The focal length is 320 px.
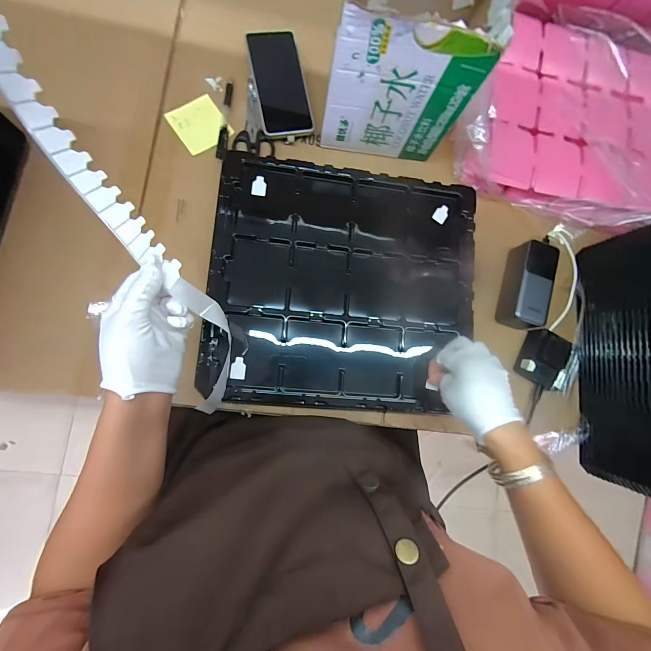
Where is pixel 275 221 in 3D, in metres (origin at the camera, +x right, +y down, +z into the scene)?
(-0.069, -0.145, 0.442)

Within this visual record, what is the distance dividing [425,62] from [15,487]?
186.8 centimetres

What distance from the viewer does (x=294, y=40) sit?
491 mm

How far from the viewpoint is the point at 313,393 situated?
420 mm

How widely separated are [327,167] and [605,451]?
626mm

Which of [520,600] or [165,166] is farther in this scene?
[165,166]

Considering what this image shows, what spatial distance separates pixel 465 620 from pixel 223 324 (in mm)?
300

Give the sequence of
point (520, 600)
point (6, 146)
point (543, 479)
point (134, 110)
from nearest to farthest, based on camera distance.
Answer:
point (520, 600) → point (543, 479) → point (6, 146) → point (134, 110)

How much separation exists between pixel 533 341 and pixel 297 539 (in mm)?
451

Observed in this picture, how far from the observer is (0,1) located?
1.115ft

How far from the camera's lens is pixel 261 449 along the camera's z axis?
0.363m

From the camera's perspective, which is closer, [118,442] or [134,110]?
[118,442]

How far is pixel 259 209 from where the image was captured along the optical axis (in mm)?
444

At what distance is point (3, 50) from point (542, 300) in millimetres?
646

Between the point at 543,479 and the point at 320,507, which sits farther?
the point at 543,479

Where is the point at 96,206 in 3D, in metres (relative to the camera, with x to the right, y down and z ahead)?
(-0.215, -0.112, 0.299)

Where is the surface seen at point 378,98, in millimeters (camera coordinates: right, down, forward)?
(69, -296, 416)

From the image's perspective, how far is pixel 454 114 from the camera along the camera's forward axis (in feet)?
1.397

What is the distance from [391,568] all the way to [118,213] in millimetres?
379

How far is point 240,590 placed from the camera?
0.709 ft

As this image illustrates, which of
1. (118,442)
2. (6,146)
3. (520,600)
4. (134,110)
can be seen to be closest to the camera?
(520,600)

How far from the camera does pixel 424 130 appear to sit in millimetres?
464

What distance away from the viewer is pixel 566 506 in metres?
0.327
